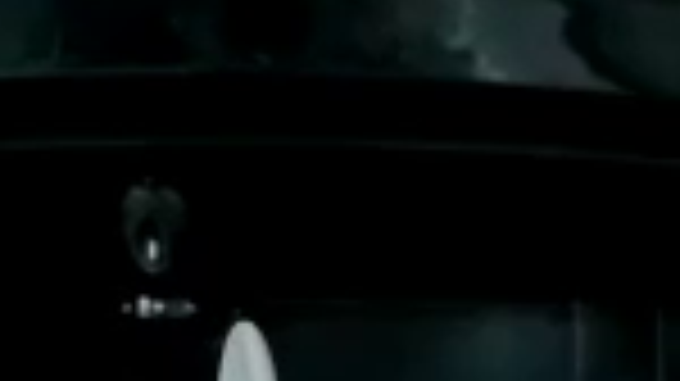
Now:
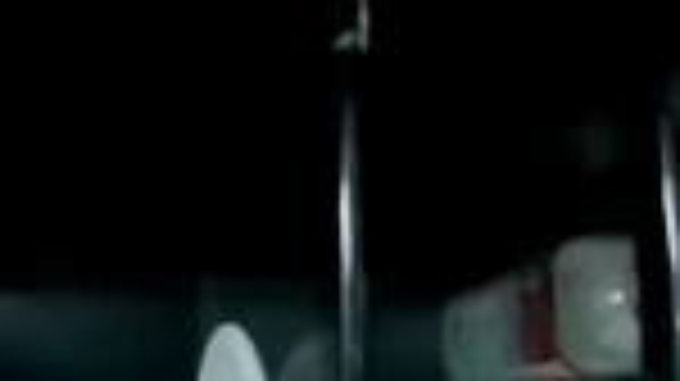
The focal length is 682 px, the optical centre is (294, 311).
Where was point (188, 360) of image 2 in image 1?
[560, 360]
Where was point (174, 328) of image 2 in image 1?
[551, 339]
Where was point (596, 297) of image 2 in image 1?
out of view
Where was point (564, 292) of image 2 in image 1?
out of view
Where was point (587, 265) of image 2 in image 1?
out of view
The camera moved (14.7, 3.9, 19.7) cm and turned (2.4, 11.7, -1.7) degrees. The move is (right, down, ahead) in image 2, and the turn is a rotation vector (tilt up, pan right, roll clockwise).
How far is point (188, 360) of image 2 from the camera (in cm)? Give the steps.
Match in image 1: (560, 360)
Lens distortion: too large to triangulate
Depth by eye ≈ 32.8 cm
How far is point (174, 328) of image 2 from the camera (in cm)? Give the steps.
Match in image 1: (551, 339)
Lens distortion: too large to triangulate
Depth by eye ≈ 32.9 cm
